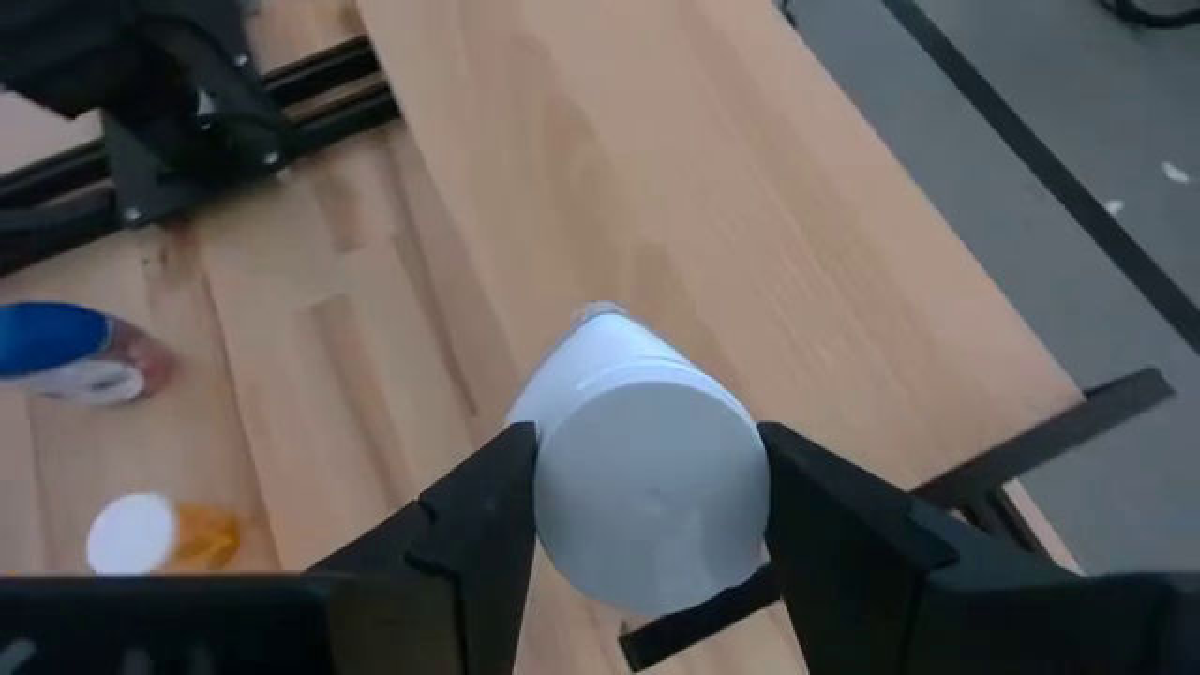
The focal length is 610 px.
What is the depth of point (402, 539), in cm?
6.5
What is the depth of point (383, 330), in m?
0.42
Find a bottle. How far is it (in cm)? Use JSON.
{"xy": [81, 357], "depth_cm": 35.5}
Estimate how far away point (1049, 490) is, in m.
1.15
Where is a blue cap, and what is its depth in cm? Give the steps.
Location: (51, 330)
Opposite edges: (55, 302), (55, 366)
Size in pixels = 366 - 302 = 64 px
Real size ≈ 3.7 cm
Depth = focal length × real size / size in pixels = 610 × 3.7 / 64 = 35.3 cm
